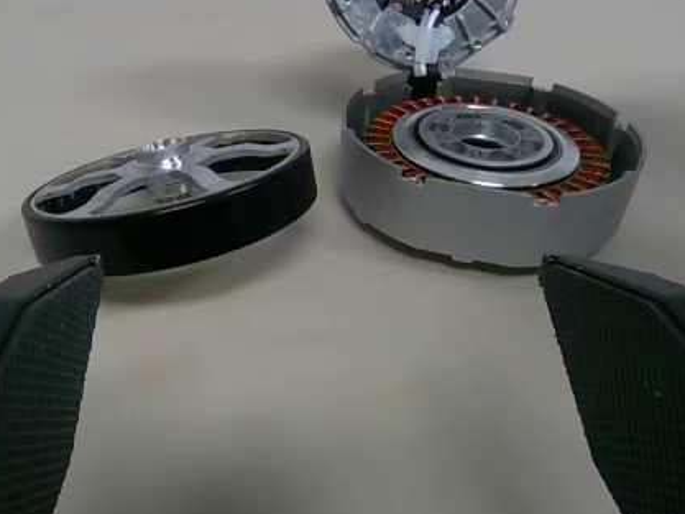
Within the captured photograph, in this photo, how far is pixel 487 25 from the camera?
0.257 metres

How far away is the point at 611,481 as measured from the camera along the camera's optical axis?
0.294 ft

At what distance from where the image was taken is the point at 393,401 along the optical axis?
0.144 metres

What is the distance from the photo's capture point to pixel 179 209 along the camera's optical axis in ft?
0.484

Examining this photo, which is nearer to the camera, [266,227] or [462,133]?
[266,227]

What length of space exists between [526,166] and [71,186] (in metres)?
0.135

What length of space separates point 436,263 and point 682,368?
0.123 metres

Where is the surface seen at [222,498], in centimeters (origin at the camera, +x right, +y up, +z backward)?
(-2.3, -4.6, -12.2)

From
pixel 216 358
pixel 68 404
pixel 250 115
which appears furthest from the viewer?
pixel 250 115

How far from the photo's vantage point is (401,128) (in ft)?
0.724

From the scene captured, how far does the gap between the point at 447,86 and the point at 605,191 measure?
8.7cm

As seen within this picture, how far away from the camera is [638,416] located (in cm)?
8.2

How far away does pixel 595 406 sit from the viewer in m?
0.092

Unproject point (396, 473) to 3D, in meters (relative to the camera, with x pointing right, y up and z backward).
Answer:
(0.010, -0.042, -0.130)

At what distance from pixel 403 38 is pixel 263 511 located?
0.178 meters

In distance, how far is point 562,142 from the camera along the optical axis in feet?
0.714

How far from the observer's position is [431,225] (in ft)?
0.614

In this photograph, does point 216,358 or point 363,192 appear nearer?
point 216,358

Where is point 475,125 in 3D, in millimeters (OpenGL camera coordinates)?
(44, 44, -224)

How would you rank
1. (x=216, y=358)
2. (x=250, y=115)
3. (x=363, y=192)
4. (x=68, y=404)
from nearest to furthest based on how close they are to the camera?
(x=68, y=404)
(x=216, y=358)
(x=363, y=192)
(x=250, y=115)

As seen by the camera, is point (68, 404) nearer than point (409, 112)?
Yes

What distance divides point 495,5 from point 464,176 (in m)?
0.100
